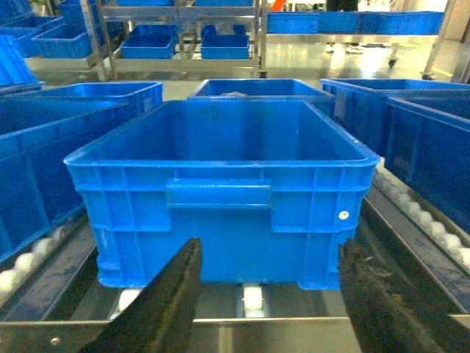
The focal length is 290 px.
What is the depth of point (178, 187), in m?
0.277
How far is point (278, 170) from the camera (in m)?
0.282
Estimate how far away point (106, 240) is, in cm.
32.5
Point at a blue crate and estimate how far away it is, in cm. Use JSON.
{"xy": [220, 199], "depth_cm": 28.1}
